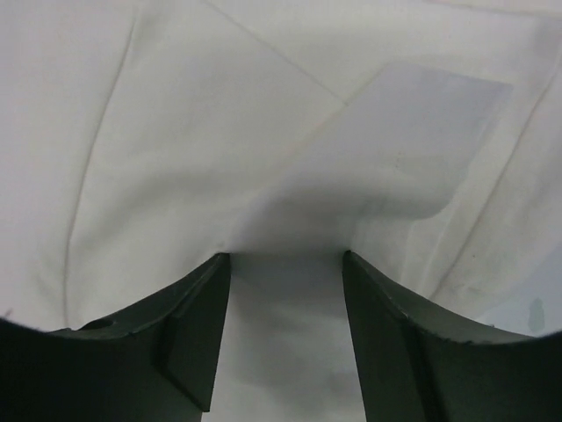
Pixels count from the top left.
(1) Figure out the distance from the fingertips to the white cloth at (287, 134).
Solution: 0.052 metres
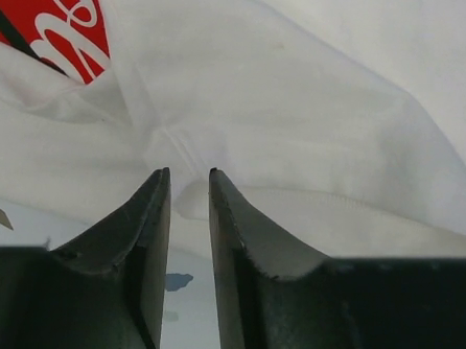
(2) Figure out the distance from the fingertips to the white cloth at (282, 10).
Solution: 0.113 metres
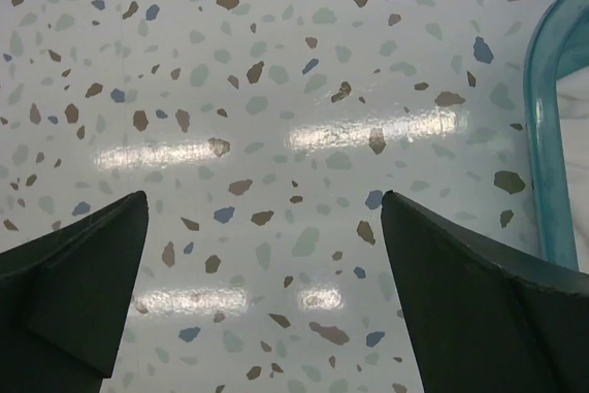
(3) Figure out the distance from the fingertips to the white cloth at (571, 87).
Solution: 0.255 metres
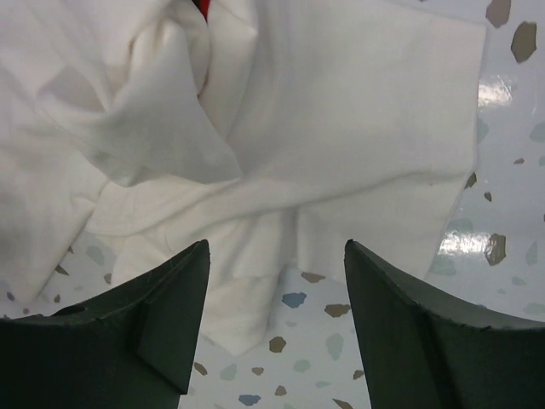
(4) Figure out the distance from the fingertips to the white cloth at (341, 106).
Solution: 0.110 metres
